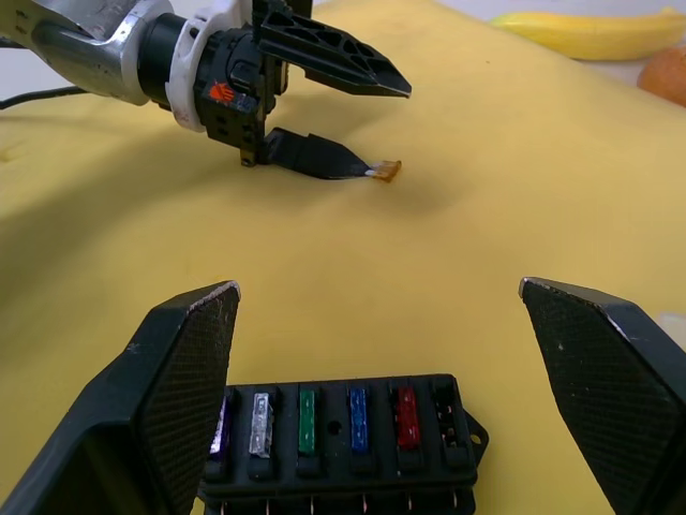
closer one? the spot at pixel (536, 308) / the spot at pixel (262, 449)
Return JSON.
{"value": "spot at pixel (536, 308)"}
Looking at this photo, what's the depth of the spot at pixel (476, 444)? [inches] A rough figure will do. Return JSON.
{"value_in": 6}
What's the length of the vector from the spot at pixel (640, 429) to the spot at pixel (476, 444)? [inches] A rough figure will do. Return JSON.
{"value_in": 4}
